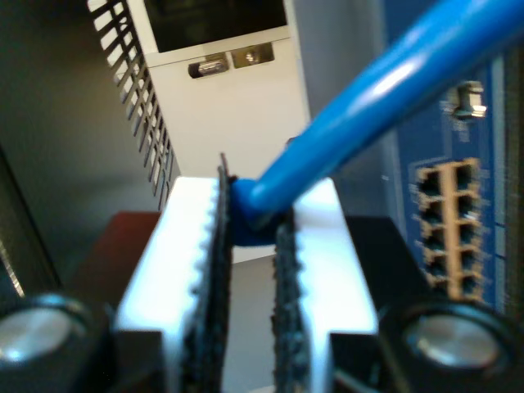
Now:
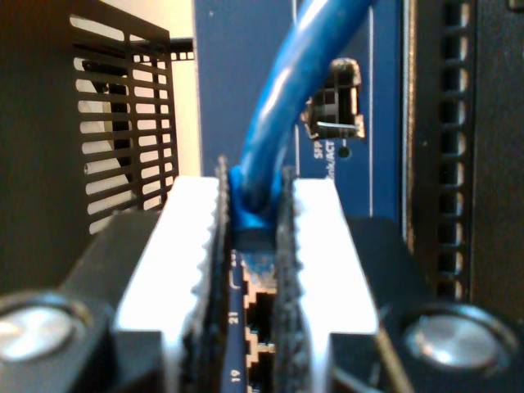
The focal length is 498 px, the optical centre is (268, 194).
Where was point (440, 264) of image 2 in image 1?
out of view
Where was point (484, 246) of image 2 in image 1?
out of view
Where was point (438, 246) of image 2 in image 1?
out of view
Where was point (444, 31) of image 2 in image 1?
out of view
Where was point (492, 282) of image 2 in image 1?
out of view
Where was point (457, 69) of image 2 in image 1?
out of view
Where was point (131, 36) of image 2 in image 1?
out of view
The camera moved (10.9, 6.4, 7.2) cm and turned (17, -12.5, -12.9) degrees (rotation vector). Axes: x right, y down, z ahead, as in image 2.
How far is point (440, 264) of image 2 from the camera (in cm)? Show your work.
In image 1: out of view, so can't triangulate
Depth: about 9.8 cm
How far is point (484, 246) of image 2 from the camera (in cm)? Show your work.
In image 1: out of view, so can't triangulate
Depth: about 9.5 cm
